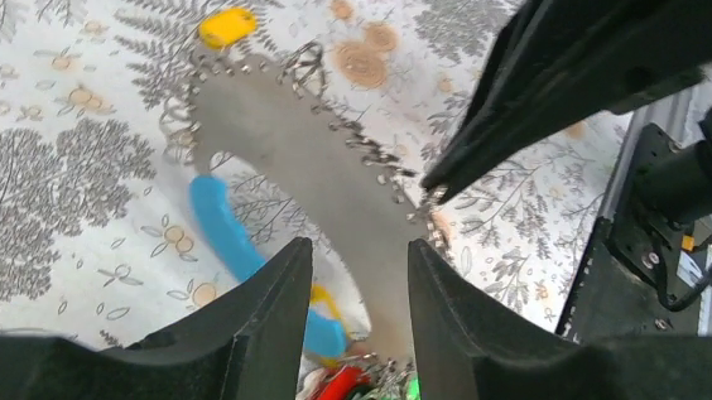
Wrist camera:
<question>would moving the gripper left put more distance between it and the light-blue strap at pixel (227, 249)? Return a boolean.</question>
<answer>False</answer>
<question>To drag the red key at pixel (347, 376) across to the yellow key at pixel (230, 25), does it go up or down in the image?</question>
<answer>Up.</answer>
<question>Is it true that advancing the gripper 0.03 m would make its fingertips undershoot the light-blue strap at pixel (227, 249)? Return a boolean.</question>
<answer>True</answer>
